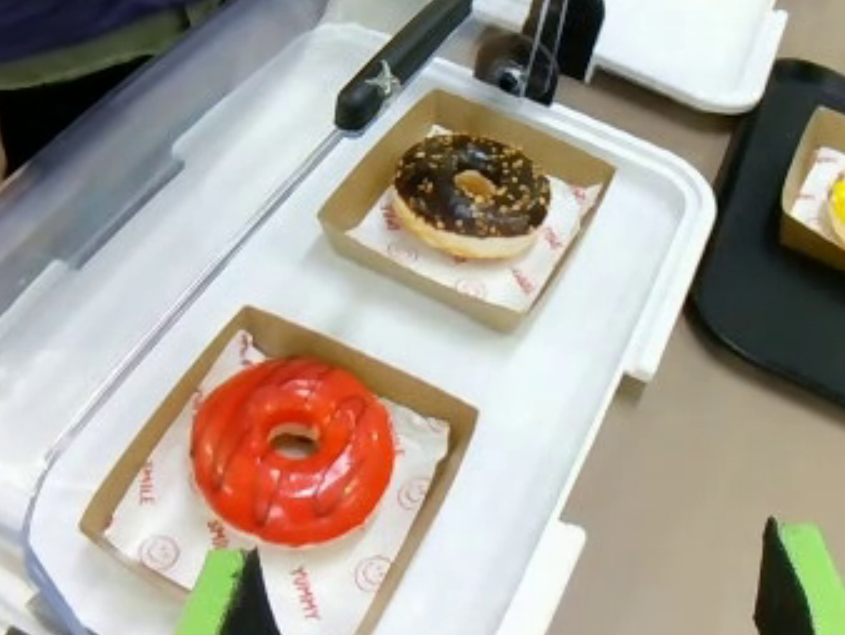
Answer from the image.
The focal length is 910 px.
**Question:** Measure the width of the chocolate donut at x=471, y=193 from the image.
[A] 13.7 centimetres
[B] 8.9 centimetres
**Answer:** B

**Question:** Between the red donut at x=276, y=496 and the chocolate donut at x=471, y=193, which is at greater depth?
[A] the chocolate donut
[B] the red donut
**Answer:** A

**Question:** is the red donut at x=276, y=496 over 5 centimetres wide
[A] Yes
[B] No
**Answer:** A

